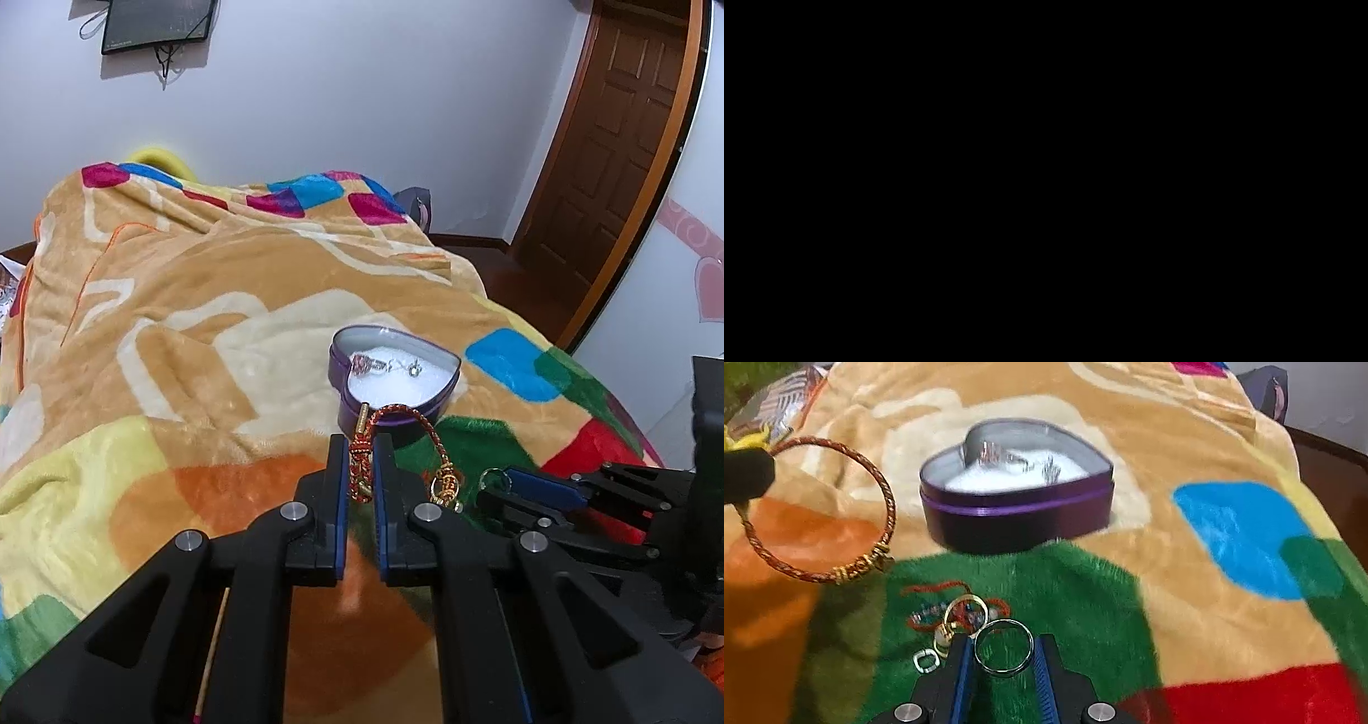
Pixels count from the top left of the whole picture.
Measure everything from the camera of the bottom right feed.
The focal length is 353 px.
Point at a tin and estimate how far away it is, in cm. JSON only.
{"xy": [1018, 497], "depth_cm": 15.8}
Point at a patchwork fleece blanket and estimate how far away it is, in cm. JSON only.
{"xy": [1236, 525], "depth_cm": 17.4}
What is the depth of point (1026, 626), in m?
0.146
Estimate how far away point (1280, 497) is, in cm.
18.9
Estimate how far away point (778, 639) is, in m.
0.131
